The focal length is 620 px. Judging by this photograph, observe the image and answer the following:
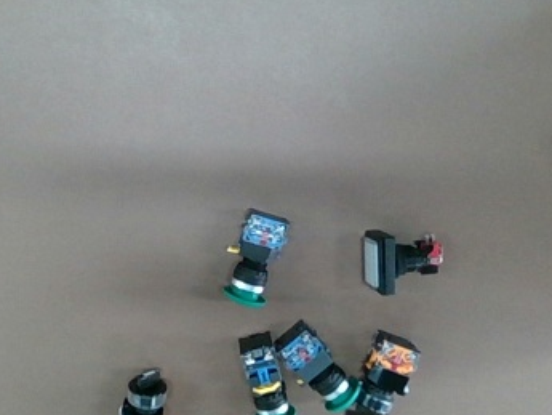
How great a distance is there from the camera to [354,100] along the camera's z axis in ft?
1.738

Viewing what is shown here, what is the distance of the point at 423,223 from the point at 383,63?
0.468ft

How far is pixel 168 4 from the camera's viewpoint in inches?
19.63

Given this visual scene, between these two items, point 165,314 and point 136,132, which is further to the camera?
point 165,314

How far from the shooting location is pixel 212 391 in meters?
0.569

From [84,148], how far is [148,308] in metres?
0.153

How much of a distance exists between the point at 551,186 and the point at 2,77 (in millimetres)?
479

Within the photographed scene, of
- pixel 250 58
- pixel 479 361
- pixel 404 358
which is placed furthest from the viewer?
pixel 479 361

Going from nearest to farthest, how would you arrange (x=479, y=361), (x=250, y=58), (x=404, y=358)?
(x=250, y=58) → (x=404, y=358) → (x=479, y=361)

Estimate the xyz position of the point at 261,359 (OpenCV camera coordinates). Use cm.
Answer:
(-1.3, 13.0, 53.3)

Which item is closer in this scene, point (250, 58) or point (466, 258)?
point (250, 58)

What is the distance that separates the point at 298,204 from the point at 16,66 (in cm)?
26.5

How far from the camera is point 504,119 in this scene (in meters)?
0.546

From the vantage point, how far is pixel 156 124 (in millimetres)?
516

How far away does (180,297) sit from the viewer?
54.8 centimetres

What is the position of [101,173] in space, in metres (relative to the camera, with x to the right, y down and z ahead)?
(-0.150, -0.029, 0.520)

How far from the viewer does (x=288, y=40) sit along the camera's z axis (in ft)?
1.689

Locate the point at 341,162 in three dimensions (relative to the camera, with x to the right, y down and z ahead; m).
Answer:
(0.055, -0.038, 0.539)

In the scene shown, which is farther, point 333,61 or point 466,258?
point 466,258

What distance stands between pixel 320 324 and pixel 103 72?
0.954 feet

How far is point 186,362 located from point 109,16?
31.0 cm

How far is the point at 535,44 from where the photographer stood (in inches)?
21.11

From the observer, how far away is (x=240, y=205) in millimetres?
537
